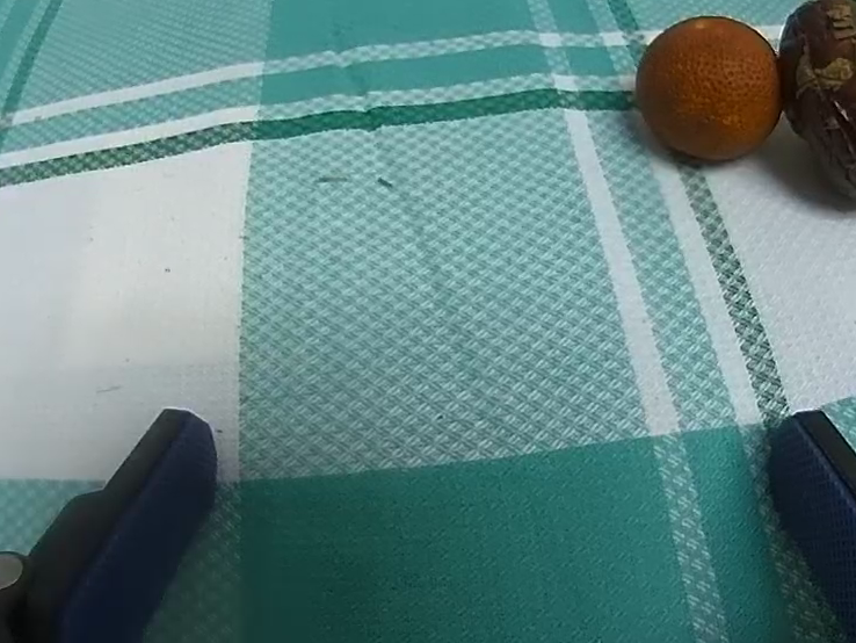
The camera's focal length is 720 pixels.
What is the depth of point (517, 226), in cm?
13.9
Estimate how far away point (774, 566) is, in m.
0.098
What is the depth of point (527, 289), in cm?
13.0
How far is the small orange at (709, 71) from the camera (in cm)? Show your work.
Real span ≈ 3.0 cm
Endpoints: (709, 16), (709, 164)
Span in the image = 164 − 16 = 148 px
Depth = focal length × real span ÷ span in the image = 720 × 3.0 ÷ 148 = 14.6 cm
